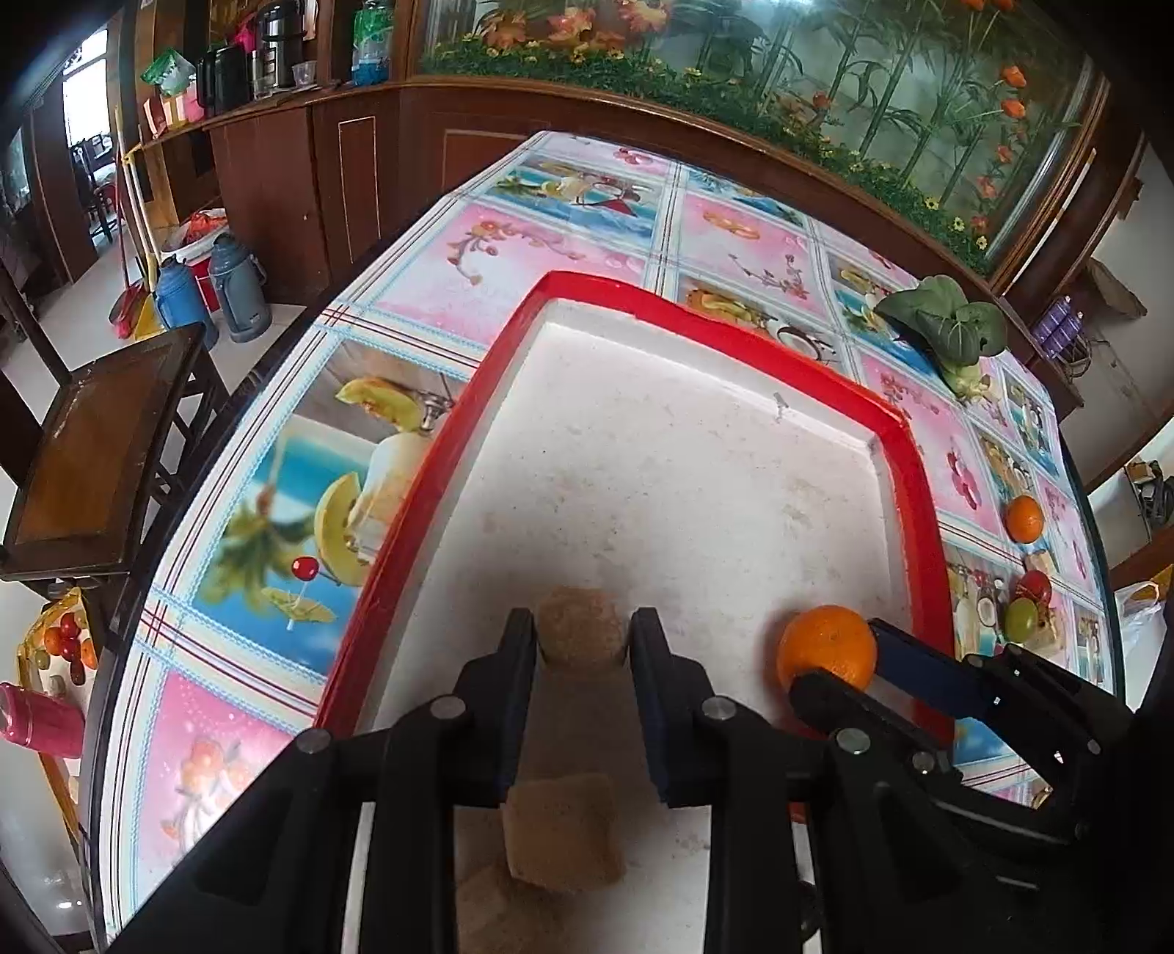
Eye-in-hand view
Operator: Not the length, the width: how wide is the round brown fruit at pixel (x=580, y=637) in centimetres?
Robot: 2.2 centimetres
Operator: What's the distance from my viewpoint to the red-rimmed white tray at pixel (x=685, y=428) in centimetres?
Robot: The camera is 18.6 centimetres from the red-rimmed white tray at pixel (x=685, y=428).
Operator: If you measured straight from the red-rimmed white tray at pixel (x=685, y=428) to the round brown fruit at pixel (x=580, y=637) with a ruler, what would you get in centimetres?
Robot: About 11.1 centimetres.
